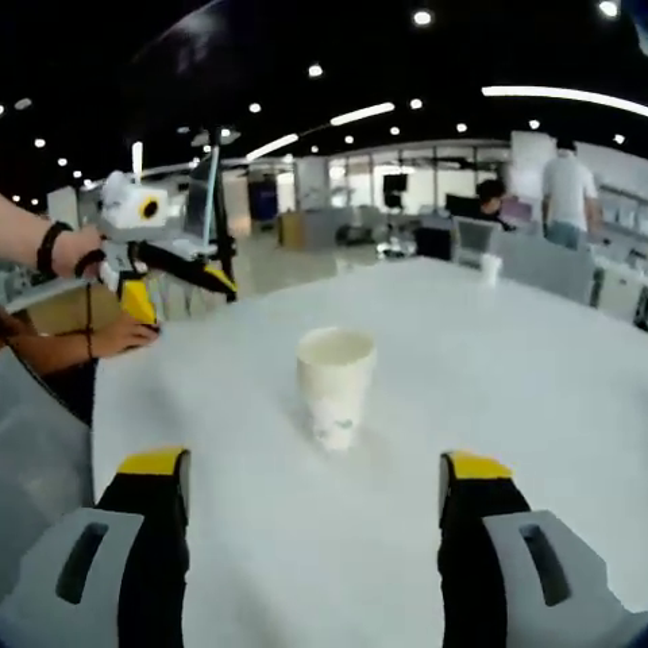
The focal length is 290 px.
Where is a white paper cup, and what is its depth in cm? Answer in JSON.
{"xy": [331, 394], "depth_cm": 24.6}
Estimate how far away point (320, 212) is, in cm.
512.6
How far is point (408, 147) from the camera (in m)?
4.741
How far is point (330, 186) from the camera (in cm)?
521.6
